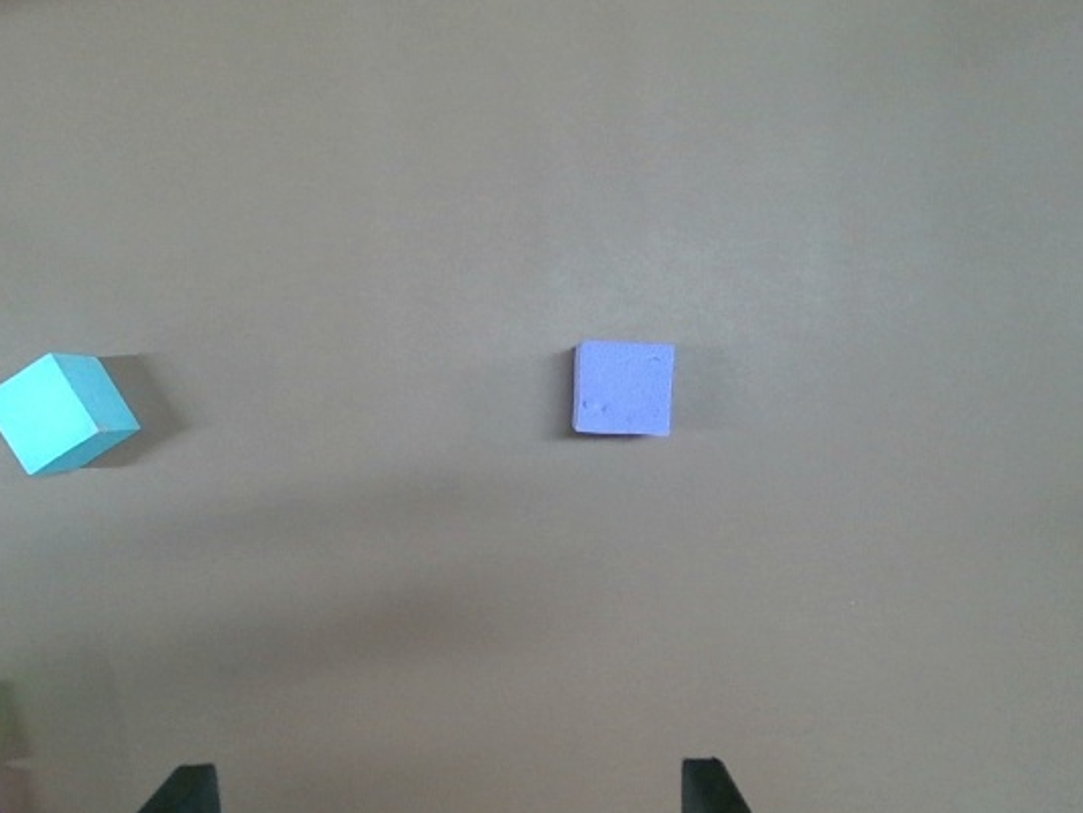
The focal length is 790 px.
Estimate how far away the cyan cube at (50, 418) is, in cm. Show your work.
Real size ~ 7.8 cm
Endpoints: (8, 445), (110, 382)
Size in the image = sqrt((110 - 8)**2 + (445 - 382)**2) = 120 px
Distance from the camera = focal length * real size / size in the image = 790 * 7.8 / 120 = 51.4 cm
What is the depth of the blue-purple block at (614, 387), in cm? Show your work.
Real size ~ 6.2 cm
Endpoints: (575, 386), (671, 390)
Size in the image = sqrt((671 - 575)**2 + (390 - 386)**2) = 96 px
Distance from the camera = focal length * real size / size in the image = 790 * 6.2 / 96 = 51.0 cm
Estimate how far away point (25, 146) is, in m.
0.560
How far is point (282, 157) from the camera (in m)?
0.557
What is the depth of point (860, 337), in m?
0.560
